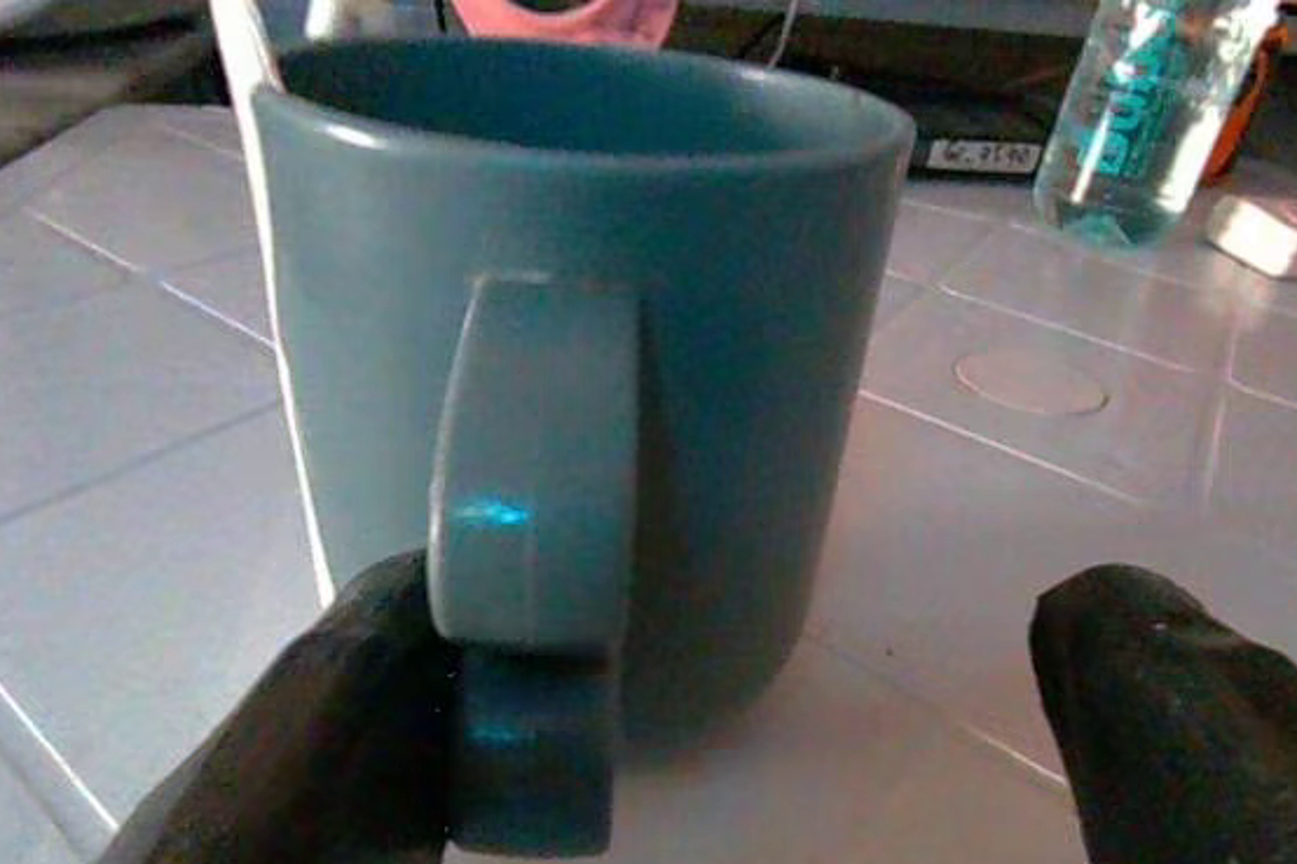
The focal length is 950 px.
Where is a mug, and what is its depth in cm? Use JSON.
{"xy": [577, 275], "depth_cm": 9.3}
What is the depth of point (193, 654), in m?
0.16
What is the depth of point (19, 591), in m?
0.17
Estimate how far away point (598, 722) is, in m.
0.08
